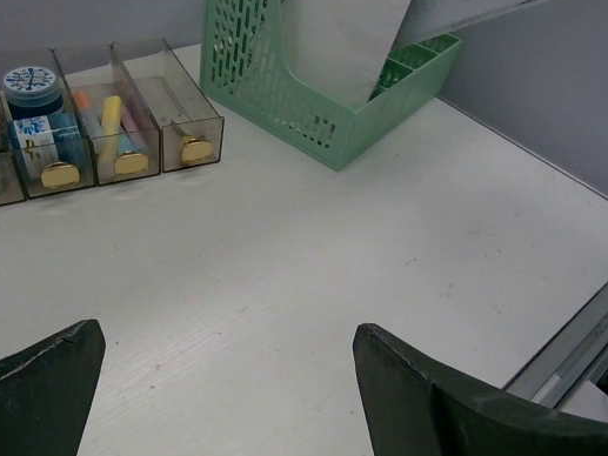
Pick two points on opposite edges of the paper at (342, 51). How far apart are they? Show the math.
Real size ≈ 13.2 cm
Edges: (286, 51), (389, 51)
Size in pixels = 389 - 286 = 103 px
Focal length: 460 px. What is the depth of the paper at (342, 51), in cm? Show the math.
Distance from the camera = focal length * real size / size in pixels = 460 * 13.2 / 103 = 59.0 cm
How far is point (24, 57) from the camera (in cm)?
60.7
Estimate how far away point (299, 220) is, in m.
0.55
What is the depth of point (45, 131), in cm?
49.8
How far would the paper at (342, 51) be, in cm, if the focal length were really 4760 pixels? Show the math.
Distance from the camera = focal length * real size / size in pixels = 4760 * 13.2 / 103 = 610.0 cm
